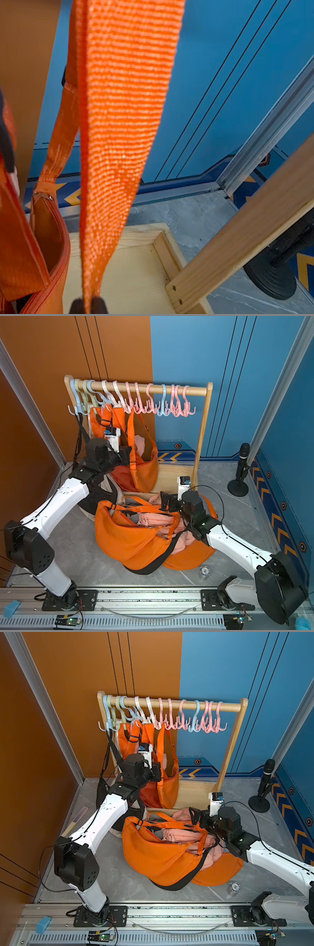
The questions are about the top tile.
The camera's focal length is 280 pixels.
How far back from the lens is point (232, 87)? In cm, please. Roughly 60.2 cm
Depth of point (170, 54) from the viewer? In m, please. Roughly 0.079 m
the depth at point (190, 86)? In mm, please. Roughly 526 mm
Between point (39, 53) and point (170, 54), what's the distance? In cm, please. Roughly 28.8 cm
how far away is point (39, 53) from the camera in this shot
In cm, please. Roughly 31.2 cm
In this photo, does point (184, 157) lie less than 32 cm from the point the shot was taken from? No
